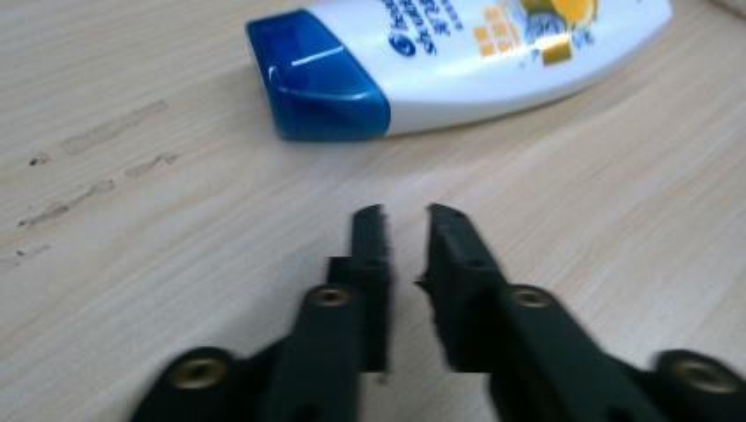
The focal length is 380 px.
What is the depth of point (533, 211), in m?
0.142
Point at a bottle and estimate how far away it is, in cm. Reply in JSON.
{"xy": [379, 67], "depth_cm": 13.1}
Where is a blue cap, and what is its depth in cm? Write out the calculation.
Location: (328, 101)
Opposite edges: (268, 93), (360, 65)
Size in pixels = sqrt((360 - 268)^2 + (93 - 65)^2) = 96 px
Actual size: about 3.3 cm
Distance = focal length * actual size / size in pixels = 380 * 3.3 / 96 = 13.1 cm
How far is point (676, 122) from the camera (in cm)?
16.8
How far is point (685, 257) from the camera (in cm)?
13.8
